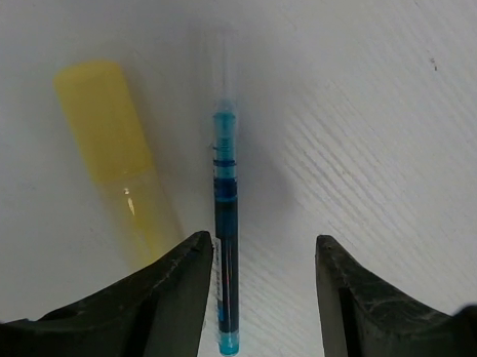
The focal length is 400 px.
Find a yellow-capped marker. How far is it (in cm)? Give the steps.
Position in the image: (91, 88)
Edge pixels: (89, 173), (149, 151)
Size in pixels = sqrt((149 - 89)**2 + (173 - 151)**2) = 64 px
True size ~ 2.4 cm
Depth = focal length * true size / size in pixels = 400 * 2.4 / 64 = 15.0 cm
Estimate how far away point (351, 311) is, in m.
0.081
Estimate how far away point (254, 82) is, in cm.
15.7
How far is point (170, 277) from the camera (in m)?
0.100
